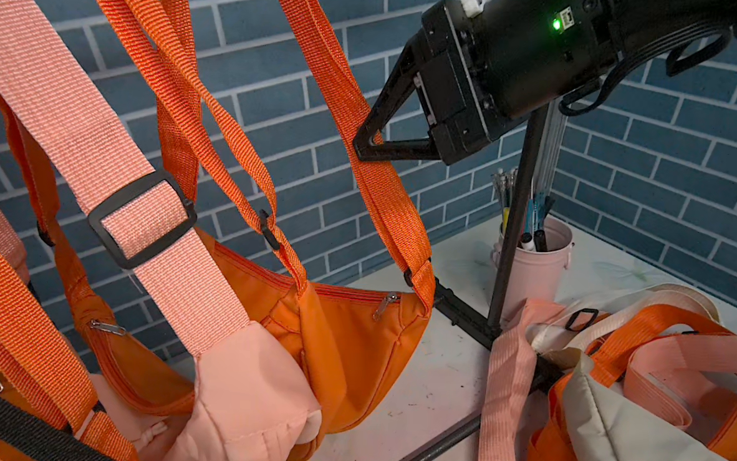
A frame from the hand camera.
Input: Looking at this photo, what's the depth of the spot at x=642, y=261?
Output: 70.1 cm
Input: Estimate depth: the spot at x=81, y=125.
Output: 19.4 cm
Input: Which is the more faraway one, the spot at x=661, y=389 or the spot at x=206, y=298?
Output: The spot at x=661, y=389
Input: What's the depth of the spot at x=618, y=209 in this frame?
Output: 77.6 cm
